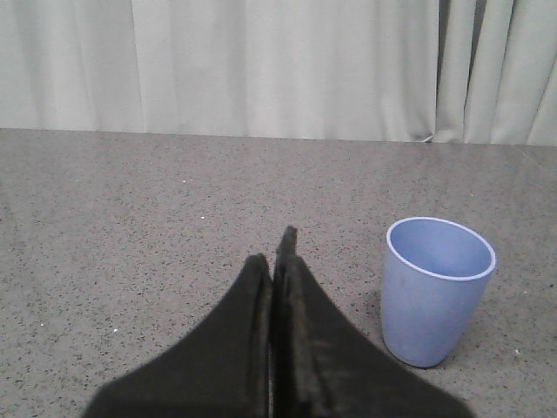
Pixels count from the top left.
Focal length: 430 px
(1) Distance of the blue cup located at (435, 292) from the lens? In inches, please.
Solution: 11.8in
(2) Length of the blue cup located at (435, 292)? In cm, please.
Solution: 12.1cm
